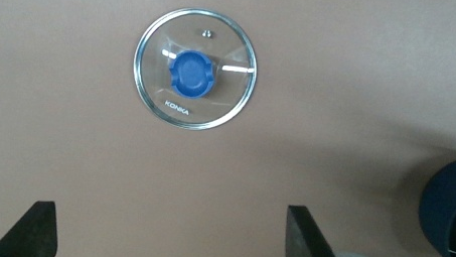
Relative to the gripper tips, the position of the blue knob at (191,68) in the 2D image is higher.
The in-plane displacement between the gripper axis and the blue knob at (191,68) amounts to 0 inches right and 2 inches up.
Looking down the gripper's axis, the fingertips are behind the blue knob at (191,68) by 13 inches.
